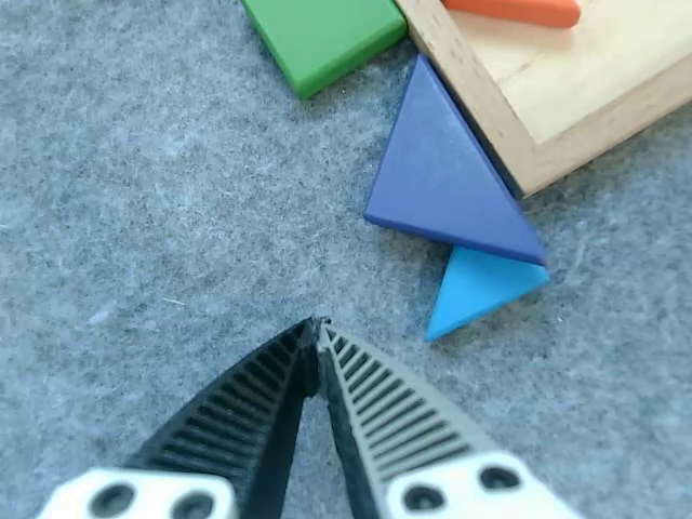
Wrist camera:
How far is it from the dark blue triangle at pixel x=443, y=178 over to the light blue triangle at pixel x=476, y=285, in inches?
It's about 1.1 in.
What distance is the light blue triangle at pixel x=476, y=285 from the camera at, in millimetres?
Roughly 122 mm.
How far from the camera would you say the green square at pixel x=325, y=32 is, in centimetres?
13.4 cm.
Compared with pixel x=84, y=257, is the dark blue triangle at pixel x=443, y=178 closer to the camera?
Yep
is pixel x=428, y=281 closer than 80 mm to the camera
Nope
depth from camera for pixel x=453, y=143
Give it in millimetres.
The camera is 122 mm from pixel x=453, y=143.
